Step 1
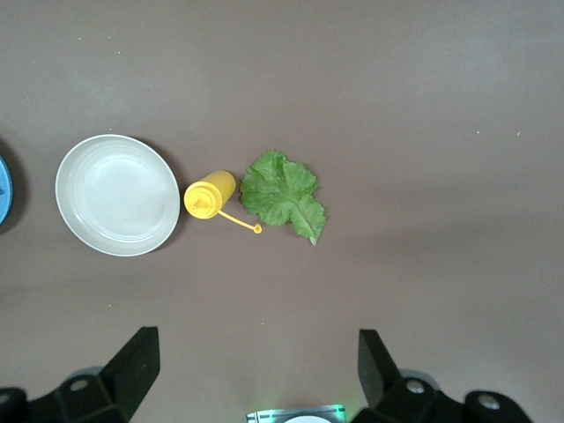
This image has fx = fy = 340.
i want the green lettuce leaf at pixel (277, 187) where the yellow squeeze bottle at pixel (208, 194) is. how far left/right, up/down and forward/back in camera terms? 8.0 cm to the left, 1.9 cm down, 13.4 cm back
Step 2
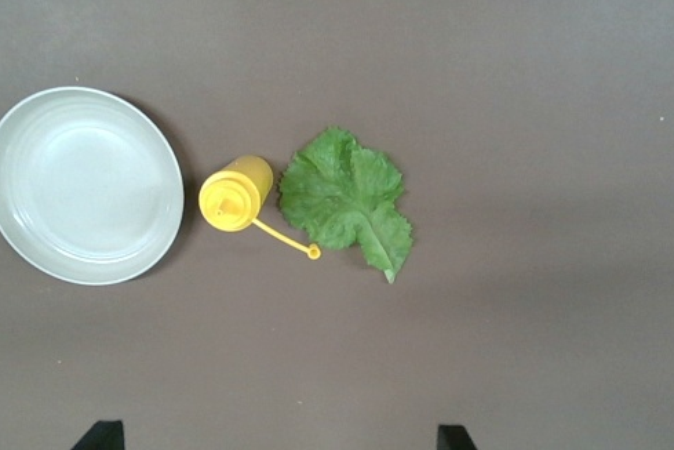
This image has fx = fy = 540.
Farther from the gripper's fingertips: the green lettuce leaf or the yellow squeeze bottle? the green lettuce leaf
